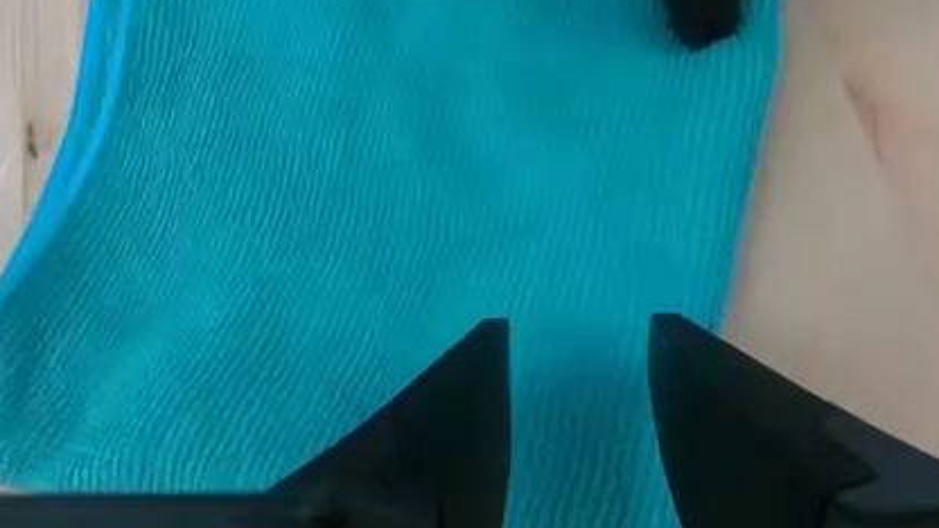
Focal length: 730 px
fingertips to the teal towel at (407, 143), full move in tool frame pls
Answer in a sentence.

In the tool frame, the teal towel at (407, 143) is offset from the fingertips by 3.1 cm to the left, 1.9 cm up and 5.1 cm forward.

